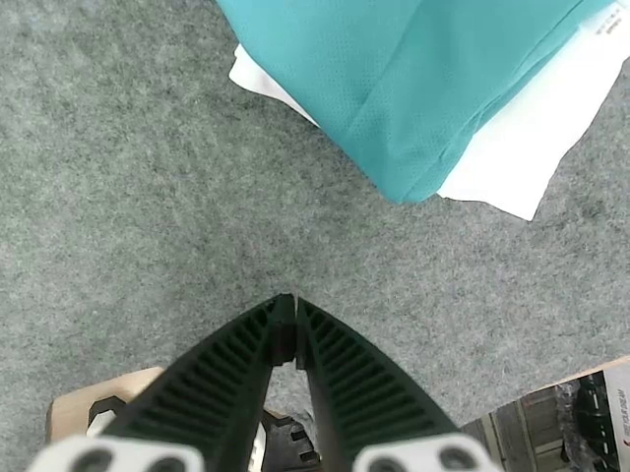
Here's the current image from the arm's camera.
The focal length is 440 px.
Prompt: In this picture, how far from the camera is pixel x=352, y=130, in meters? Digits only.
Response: 0.167

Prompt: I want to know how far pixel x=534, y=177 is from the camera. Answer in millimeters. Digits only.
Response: 196

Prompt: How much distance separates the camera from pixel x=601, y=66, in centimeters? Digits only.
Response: 17.9

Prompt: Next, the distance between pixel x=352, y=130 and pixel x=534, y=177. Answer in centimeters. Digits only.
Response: 8.8

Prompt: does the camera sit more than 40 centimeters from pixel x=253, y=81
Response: No.

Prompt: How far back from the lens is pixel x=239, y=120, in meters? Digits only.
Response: 0.221

